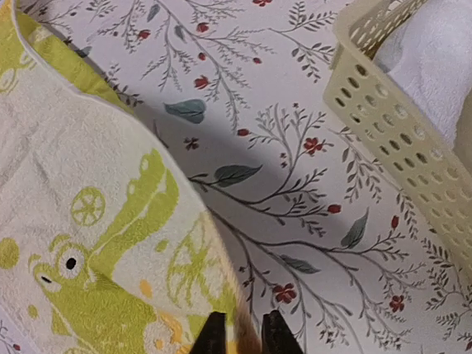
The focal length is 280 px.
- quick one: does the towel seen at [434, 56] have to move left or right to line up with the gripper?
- left
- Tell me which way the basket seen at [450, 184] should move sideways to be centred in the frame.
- left
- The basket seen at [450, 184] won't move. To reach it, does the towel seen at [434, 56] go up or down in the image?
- down
